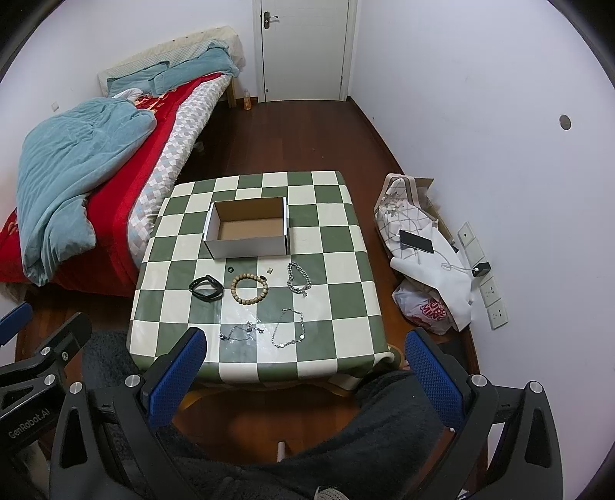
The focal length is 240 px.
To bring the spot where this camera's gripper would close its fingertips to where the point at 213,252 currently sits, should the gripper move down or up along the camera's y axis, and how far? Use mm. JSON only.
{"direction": "up", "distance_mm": 56}

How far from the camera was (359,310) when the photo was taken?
0.469 metres

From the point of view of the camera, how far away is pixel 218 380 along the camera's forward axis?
0.396 m

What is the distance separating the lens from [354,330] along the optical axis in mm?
447

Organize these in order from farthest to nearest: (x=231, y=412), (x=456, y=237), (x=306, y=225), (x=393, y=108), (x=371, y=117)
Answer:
1. (x=371, y=117)
2. (x=393, y=108)
3. (x=456, y=237)
4. (x=231, y=412)
5. (x=306, y=225)

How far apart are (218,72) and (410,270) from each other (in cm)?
197.9

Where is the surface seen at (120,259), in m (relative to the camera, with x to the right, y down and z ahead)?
(-0.572, -0.007, 0.564)

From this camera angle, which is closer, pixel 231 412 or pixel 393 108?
pixel 231 412

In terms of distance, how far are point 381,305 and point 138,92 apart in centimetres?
239.5

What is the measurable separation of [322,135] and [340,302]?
1564 mm

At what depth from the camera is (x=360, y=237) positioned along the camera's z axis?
22.40 inches

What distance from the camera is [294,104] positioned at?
2000 millimetres

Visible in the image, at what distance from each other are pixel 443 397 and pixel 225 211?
57.2cm

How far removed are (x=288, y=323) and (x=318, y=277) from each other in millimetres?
120

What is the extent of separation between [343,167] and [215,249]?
3.837 feet

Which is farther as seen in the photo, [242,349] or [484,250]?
[484,250]

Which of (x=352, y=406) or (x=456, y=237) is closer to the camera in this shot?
(x=352, y=406)

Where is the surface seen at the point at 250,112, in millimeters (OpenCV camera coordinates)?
(-532, -1418, 1885)

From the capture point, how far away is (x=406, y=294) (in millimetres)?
863

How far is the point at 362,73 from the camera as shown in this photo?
5.155 ft

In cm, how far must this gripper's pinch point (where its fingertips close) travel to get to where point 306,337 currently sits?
32.7

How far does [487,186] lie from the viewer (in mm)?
650

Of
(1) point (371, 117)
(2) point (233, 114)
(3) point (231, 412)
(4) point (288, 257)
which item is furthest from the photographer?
(2) point (233, 114)

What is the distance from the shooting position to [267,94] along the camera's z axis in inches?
76.52

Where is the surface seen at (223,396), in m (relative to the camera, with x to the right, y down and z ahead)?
(-0.297, 0.484, 0.714)

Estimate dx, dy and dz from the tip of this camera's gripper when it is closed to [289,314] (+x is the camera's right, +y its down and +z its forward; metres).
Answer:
(-0.034, 0.068, 0.333)

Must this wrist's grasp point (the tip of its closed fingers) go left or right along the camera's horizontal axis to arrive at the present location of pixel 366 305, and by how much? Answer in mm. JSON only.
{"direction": "right", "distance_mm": 125}
